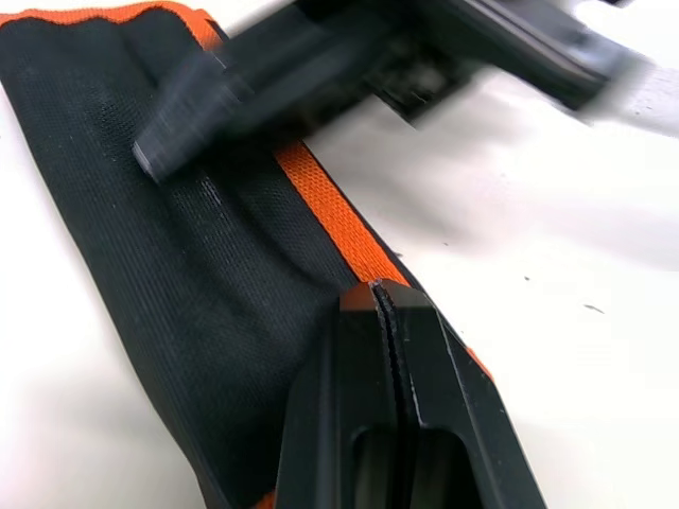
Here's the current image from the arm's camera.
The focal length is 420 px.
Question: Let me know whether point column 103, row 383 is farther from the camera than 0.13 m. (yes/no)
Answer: no

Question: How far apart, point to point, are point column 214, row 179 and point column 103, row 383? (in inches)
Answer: about 2.2 in

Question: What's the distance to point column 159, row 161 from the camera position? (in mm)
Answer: about 101 mm

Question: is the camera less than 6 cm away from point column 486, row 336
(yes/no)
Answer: no

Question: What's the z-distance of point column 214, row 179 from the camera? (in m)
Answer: about 0.110 m

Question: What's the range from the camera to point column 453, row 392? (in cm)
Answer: about 6.0 cm

